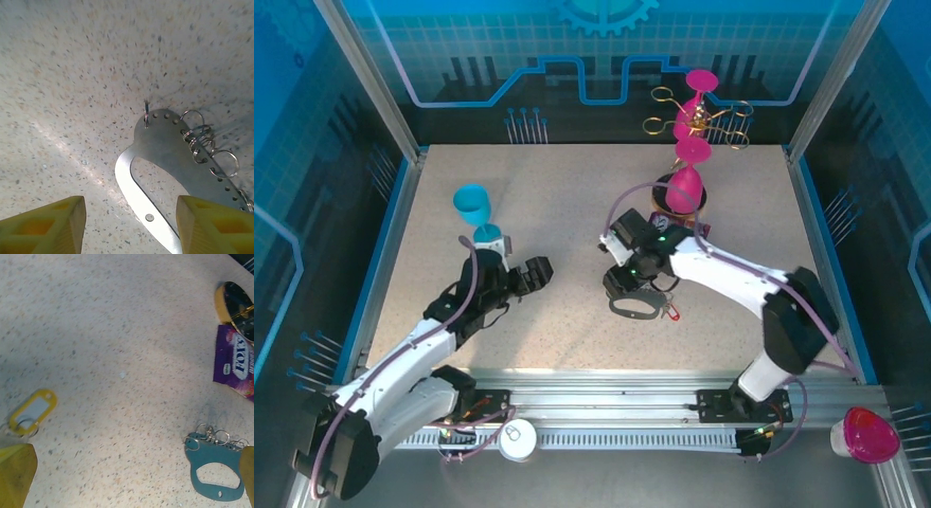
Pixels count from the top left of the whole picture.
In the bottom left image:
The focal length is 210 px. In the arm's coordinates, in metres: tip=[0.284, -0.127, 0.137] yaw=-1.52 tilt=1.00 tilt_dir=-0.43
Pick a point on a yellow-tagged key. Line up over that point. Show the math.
Yellow-tagged key: at (33, 411)
Where the gripper would land: (59, 456)
Gap right in the picture ~ -0.029 m
Gap up in the picture ~ 0.040 m
Picture right, in the arm's axes = (cos(yaw), sin(yaw)) = (cos(-1.52), sin(-1.52)) = (0.051, -0.999)
Picture up, in the arm's axes = (-sin(yaw), cos(yaw)) = (0.999, 0.051)
Move = gap right * picture right + gap up * picture up = -0.029 * (0.051, -0.999) + 0.040 * (0.999, 0.051) = (0.038, 0.031) m
Goal = tip + move = (0.284, -0.127) + (0.038, 0.031) = (0.322, -0.096) m
Distance to move = sqrt(0.038**2 + 0.031**2) = 0.049 m
Lined up before the move (within 0.02 m)? 0.049 >= 0.02, so no
